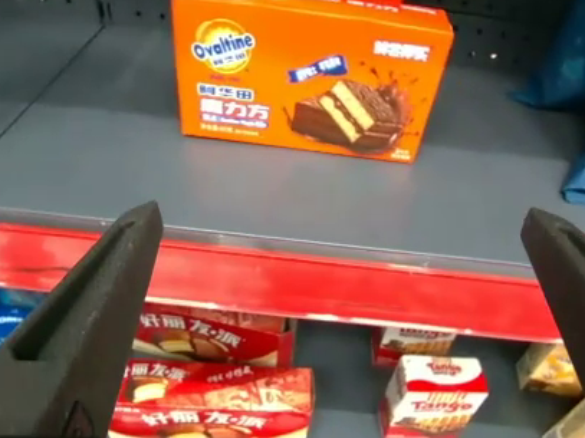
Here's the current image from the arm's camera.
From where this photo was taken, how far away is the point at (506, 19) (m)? 0.497 metres
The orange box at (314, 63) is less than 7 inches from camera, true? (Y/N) N
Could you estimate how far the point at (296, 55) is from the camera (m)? 0.336 metres
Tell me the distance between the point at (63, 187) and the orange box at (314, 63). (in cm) 19.1 centimetres
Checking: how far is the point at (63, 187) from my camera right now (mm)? 321 millimetres
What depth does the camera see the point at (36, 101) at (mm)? 392 millimetres
